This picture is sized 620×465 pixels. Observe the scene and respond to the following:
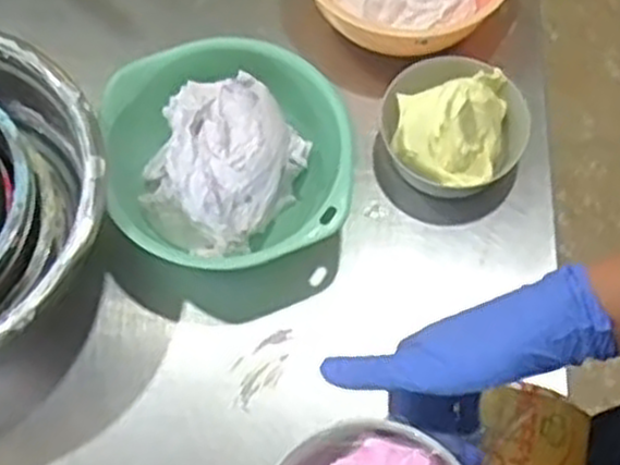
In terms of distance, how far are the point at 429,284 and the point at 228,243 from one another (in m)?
0.164

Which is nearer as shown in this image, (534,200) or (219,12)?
(534,200)

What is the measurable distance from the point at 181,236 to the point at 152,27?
214 mm

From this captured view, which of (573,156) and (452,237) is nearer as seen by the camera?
(452,237)

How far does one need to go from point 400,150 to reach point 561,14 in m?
1.072

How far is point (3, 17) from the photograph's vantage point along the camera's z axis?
83.6cm

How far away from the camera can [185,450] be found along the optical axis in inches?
24.85

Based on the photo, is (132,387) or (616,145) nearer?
(132,387)

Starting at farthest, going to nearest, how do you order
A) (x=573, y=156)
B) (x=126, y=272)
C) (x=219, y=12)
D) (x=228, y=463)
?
(x=573, y=156), (x=219, y=12), (x=126, y=272), (x=228, y=463)

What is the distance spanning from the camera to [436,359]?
446 mm

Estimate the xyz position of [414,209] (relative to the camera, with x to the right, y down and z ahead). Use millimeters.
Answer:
(85, -19, 706)

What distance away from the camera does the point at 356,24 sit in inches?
27.78

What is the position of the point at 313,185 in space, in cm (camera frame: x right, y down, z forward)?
(0.3, -3.7, 69.3)

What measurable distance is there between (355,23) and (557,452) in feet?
1.207

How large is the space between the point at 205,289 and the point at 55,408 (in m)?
0.140

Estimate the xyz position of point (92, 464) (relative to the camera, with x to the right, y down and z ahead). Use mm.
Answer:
(-153, 163, 625)

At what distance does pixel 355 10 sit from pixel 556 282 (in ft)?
1.223

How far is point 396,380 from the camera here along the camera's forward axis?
0.452 metres

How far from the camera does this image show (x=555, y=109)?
1.515m

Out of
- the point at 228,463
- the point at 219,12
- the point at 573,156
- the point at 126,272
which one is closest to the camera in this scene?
the point at 228,463

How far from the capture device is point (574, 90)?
1.539m

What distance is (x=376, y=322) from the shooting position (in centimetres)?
68.1

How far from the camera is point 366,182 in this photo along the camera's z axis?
0.713 m
